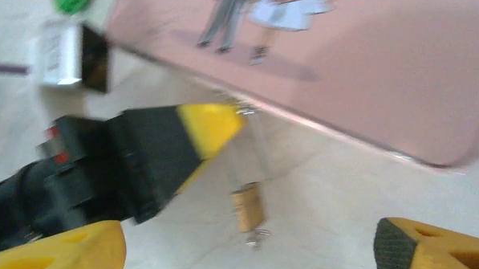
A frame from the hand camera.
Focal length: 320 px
Question: how far in front of the tool tip is the padlock near (247,207), along the approach
[inches]
Answer: Roughly 3.3 in ahead of the tips.

